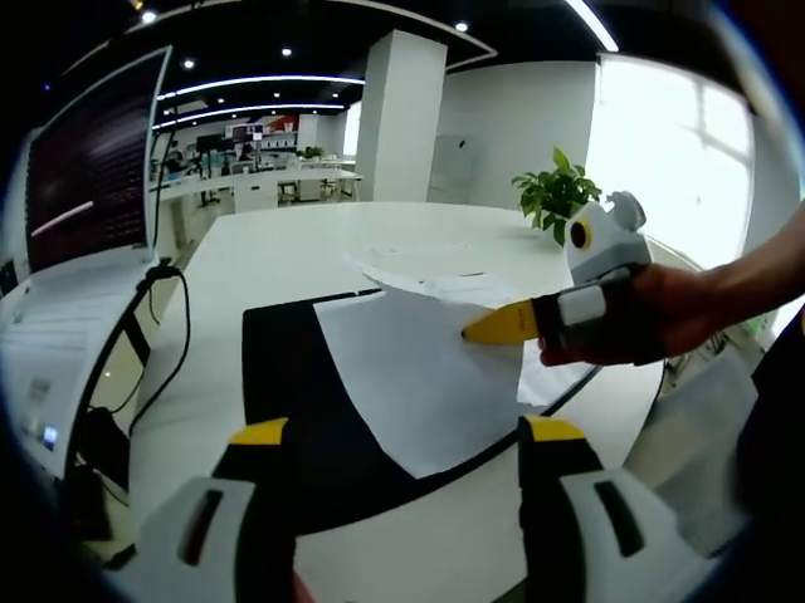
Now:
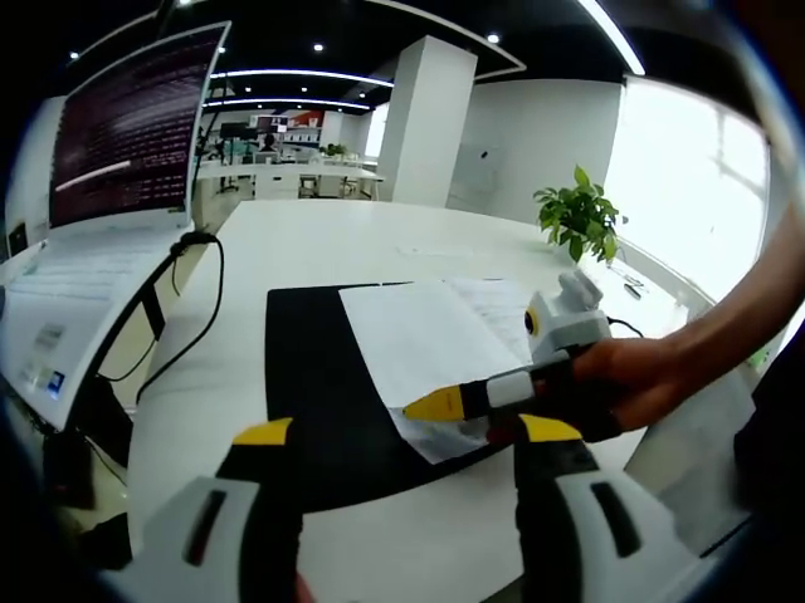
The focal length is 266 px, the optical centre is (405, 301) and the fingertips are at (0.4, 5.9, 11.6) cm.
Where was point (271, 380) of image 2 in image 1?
[249, 403]
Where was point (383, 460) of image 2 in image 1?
[368, 477]
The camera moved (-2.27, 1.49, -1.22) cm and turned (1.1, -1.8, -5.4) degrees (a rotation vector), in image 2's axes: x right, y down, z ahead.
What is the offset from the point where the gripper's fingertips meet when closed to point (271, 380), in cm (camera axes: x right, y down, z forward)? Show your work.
Match in image 1: (249, 403)
Lens distortion: too large to triangulate
Depth by eye ≈ 23.8 cm
Right of the camera ≈ -13.7 cm
Down from the camera ≈ 8.0 cm
Offset = (right, down, depth) - fingertips = (-13.7, 8.0, 23.8) - (0.4, 5.9, 11.6) = (-14.1, 2.1, 12.2) cm
Would the fingertips close on that exact spot? no
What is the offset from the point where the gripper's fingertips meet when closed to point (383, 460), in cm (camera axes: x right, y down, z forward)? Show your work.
Match in image 1: (368, 477)
Lens distortion: too large to triangulate
Depth by eye ≈ 19.2 cm
Right of the camera ≈ -1.9 cm
Down from the camera ≈ 13.2 cm
Offset = (right, down, depth) - fingertips = (-1.9, 13.2, 19.2) - (0.4, 5.9, 11.6) = (-2.3, 7.3, 7.6) cm
Would the fingertips close on that exact spot? no
